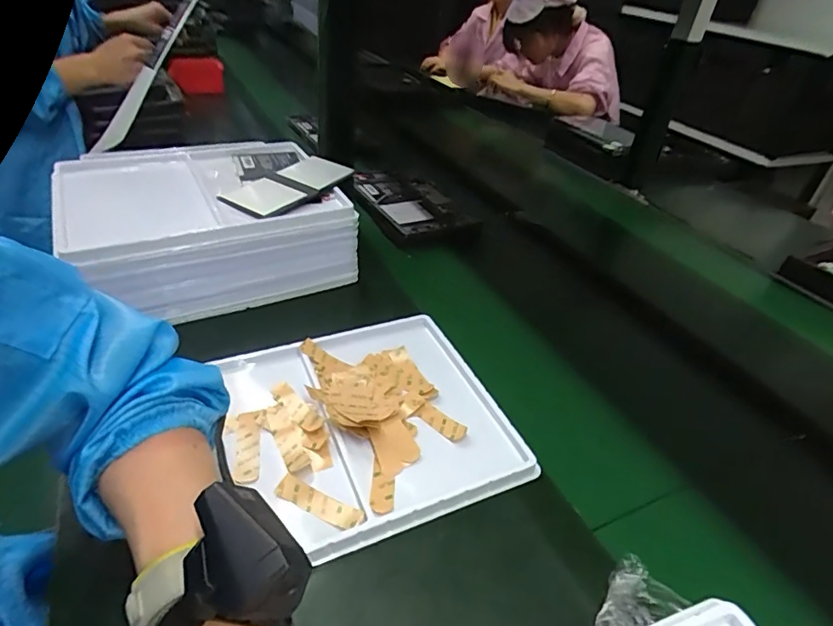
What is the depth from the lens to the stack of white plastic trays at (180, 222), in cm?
68.8
